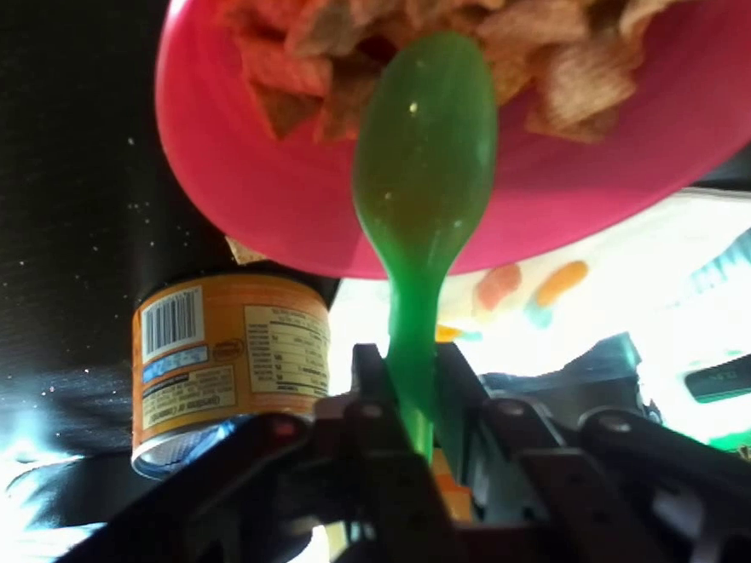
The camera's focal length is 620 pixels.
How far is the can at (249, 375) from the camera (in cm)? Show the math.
Actual size ~ 7.5 cm
Opposite edges: (133, 375), (327, 375)
Size in pixels = 327 - 133 = 194 px
Depth = focal length * actual size / size in pixels = 620 * 7.5 / 194 = 24.0 cm
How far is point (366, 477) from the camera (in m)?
0.098
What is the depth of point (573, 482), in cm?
9.6
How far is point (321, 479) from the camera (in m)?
0.120
